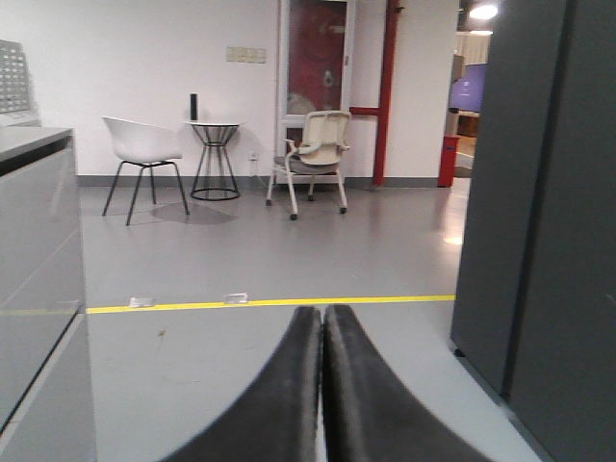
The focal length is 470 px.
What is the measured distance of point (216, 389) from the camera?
5.591ft

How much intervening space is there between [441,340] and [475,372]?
247 mm

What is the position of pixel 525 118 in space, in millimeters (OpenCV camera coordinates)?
(713, -286, 1504)

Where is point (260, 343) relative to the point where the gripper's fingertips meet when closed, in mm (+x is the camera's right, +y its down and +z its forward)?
(-156, 532, 1895)

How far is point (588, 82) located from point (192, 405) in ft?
5.024

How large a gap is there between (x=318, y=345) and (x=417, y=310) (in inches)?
94.85

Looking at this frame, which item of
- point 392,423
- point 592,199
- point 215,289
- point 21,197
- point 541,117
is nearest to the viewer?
point 392,423

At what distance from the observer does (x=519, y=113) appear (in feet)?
5.030

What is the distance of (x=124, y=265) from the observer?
2.847m

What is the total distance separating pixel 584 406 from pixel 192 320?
1555 millimetres

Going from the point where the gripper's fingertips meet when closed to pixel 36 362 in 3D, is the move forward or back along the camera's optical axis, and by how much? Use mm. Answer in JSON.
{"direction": "forward", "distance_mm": 787}

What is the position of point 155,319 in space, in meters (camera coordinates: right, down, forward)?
(-0.654, 0.502, 2.207)

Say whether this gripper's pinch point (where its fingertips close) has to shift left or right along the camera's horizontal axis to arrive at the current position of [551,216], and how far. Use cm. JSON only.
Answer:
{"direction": "right", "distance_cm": 73.8}

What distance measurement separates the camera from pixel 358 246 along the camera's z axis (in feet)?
10.829

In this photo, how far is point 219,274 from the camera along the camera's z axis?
8.964ft

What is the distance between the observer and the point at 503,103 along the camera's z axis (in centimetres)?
162.1

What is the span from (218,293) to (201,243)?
83.9cm

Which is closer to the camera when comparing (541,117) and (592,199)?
(592,199)

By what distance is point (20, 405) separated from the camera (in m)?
0.843

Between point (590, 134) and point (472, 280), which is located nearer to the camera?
point (590, 134)

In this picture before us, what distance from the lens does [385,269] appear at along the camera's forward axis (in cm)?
290.2

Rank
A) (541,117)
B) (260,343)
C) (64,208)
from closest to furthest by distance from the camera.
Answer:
(64,208) < (541,117) < (260,343)

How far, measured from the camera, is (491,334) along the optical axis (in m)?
1.716

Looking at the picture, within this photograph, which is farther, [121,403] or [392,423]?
[121,403]

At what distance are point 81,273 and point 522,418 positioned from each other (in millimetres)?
1396

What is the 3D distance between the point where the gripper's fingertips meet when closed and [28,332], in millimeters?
915

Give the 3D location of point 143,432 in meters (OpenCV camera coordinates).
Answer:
(-0.474, 0.688, 1.486)
